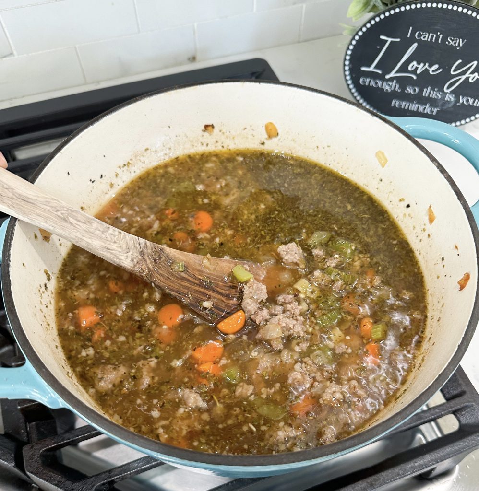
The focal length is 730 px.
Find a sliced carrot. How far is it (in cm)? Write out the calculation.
Location: (208, 352)
Endpoints: (193, 356), (222, 347)
Apparent size = √((222 - 193)² + (356 - 347)²) = 30 px
Actual size ≈ 2.1 cm
Depth = focal length × actual size / apparent size = 730 × 2.1 / 30 = 51.1 cm
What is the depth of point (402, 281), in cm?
53.8
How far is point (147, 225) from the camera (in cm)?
56.7
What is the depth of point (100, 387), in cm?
48.2
